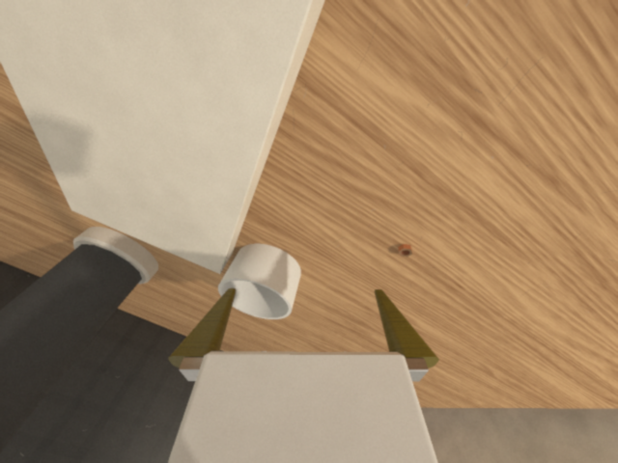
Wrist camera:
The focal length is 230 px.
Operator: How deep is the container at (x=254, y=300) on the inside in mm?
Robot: 38
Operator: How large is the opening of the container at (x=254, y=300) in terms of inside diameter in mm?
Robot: 67
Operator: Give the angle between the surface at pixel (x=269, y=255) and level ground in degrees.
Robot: 89
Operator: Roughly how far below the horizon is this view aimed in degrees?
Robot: 44
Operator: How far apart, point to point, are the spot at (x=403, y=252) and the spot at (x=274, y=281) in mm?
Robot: 110
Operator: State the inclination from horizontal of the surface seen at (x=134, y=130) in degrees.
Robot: 0
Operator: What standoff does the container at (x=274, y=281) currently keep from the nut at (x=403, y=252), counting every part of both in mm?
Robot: 97
